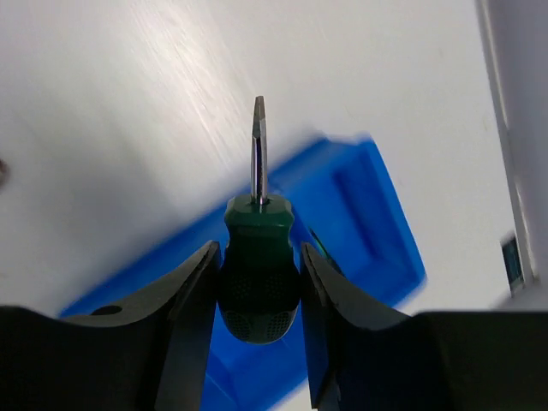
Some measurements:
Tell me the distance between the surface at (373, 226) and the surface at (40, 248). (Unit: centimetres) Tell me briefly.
Measured in 3D, the distance from the surface at (373, 226) to the surface at (40, 248) is 35.0 centimetres.
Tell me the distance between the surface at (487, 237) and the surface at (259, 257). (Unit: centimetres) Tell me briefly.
Measured in 3D, the distance from the surface at (487, 237) to the surface at (259, 257) is 53.4 centimetres.
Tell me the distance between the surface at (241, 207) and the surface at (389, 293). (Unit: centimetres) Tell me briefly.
Measured in 3D, the distance from the surface at (241, 207) to the surface at (389, 293) is 33.8 centimetres.
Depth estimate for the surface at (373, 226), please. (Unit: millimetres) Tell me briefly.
The z-distance from the camera to the surface at (373, 226) is 402 millimetres.
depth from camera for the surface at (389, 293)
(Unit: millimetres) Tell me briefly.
The estimated depth of the surface at (389, 293) from the camera is 403 millimetres.
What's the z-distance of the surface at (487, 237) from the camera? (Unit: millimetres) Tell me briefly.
Looking through the camera, the surface at (487, 237) is about 526 millimetres away.
